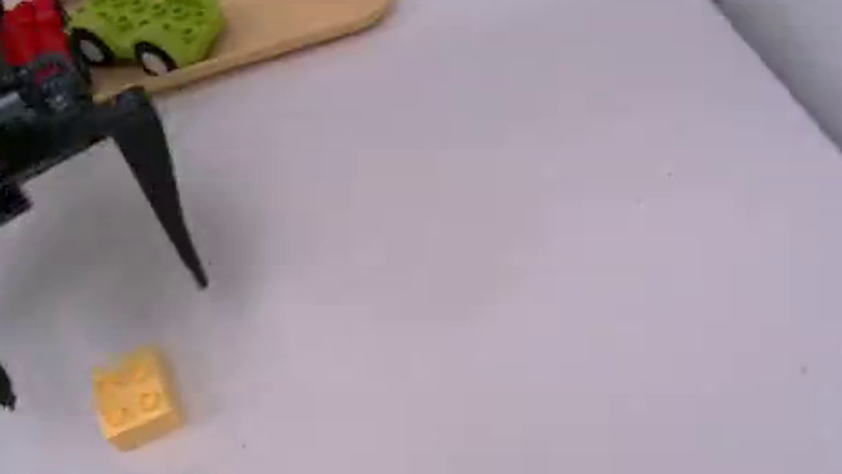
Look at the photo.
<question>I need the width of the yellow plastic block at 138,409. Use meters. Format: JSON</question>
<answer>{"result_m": 0.036}</answer>
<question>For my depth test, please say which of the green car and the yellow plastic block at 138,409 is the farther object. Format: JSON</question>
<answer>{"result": "green car"}</answer>
